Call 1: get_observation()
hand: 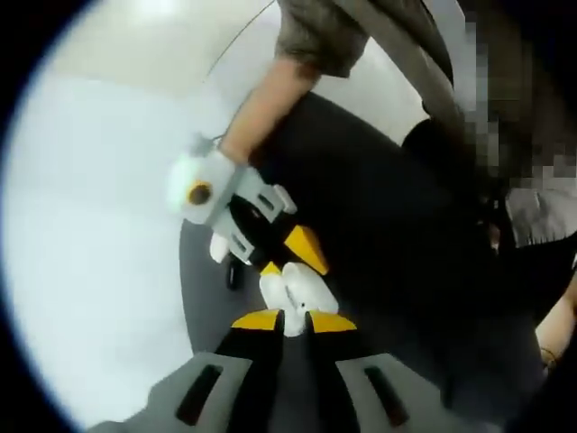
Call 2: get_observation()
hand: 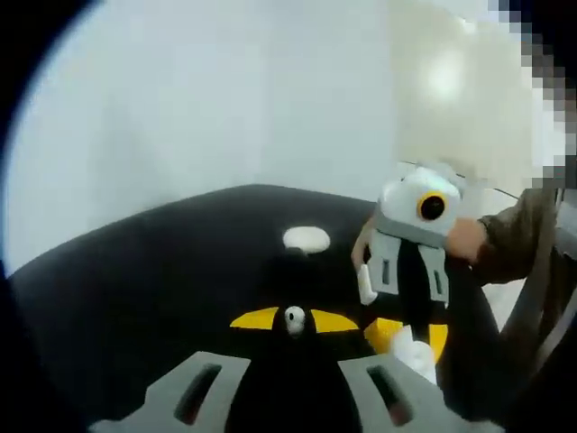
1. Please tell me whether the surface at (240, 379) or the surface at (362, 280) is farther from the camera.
Of the surface at (240, 379) and the surface at (362, 280), the one with the larger depth is the surface at (362, 280).
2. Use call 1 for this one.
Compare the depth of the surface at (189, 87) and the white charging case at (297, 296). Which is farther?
Between the surface at (189, 87) and the white charging case at (297, 296), the more distant from the lens is the surface at (189, 87).
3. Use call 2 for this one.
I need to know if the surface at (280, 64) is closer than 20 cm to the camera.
No
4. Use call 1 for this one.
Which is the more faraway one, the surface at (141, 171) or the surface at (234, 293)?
Checking the surface at (141, 171) against the surface at (234, 293), the farther from the camera turns out to be the surface at (141, 171).
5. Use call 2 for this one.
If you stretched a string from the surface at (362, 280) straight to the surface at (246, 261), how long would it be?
The distance from the surface at (362, 280) to the surface at (246, 261) is 14.5 cm.
